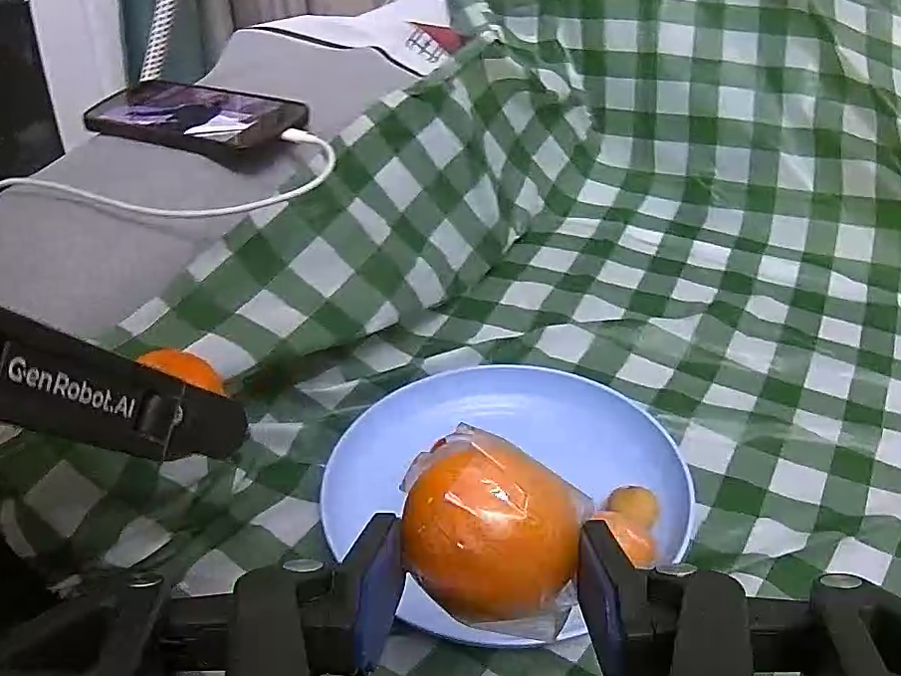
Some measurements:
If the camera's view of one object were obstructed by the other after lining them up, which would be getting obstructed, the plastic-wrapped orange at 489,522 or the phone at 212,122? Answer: the phone
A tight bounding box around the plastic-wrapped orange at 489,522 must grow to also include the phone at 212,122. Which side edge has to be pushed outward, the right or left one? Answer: left
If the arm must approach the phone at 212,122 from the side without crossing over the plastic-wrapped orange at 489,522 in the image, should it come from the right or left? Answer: left
